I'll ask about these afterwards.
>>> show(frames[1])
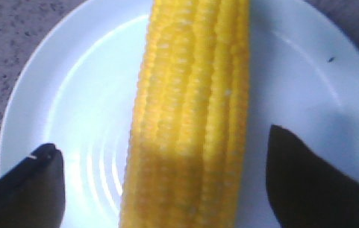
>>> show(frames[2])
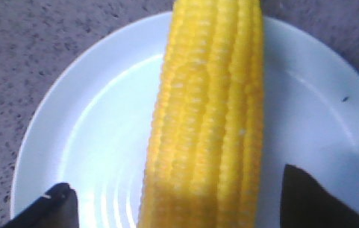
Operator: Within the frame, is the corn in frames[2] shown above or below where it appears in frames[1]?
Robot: below
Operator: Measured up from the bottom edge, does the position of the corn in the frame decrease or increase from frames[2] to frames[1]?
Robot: increase
